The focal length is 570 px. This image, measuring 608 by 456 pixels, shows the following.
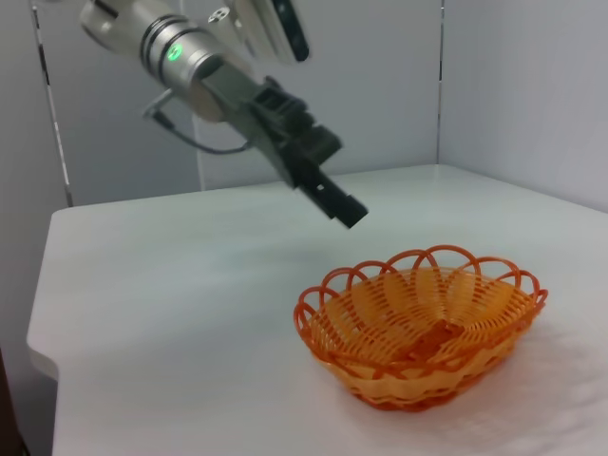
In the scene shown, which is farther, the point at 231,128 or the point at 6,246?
the point at 6,246

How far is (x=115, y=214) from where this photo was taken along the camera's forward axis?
2.382ft

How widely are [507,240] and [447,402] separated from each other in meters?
0.283

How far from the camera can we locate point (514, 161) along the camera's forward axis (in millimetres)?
765

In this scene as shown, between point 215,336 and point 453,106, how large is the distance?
1.972ft

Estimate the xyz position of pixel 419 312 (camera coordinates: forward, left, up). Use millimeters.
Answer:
(392, -74, -56)

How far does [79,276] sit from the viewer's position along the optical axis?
52.2cm

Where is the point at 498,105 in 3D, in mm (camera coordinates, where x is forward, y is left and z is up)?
(776, -252, 165)

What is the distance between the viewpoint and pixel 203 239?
610 mm

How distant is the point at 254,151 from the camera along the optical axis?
82.9cm

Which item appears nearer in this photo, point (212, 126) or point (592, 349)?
point (592, 349)

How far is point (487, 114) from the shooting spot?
799 millimetres

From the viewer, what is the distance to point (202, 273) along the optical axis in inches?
20.42

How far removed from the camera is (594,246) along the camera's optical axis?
535 millimetres

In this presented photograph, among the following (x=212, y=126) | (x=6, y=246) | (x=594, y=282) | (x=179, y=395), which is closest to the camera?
(x=179, y=395)

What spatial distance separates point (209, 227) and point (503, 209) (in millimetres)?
337

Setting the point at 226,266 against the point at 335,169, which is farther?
the point at 335,169

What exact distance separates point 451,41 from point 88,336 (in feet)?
2.193

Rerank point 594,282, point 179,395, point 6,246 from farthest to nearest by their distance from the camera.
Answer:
point 6,246, point 594,282, point 179,395

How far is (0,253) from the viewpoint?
3.311 ft

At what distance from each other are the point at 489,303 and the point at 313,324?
0.376ft

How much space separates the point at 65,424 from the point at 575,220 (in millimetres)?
519

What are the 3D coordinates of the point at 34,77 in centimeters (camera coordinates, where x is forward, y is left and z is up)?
(94.8, 45.0, 24.8)
